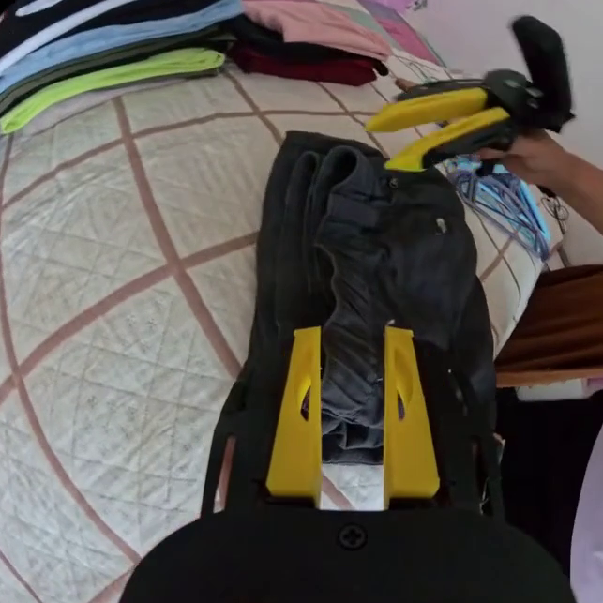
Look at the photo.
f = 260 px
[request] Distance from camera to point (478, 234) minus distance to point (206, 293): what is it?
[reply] 23.5cm
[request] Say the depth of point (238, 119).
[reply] 35.3cm
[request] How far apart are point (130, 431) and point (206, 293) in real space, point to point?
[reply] 14.9cm
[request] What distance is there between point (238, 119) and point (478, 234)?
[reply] 52.4cm
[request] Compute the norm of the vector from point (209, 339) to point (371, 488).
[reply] 25.1cm
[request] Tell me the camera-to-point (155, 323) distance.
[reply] 23.2cm
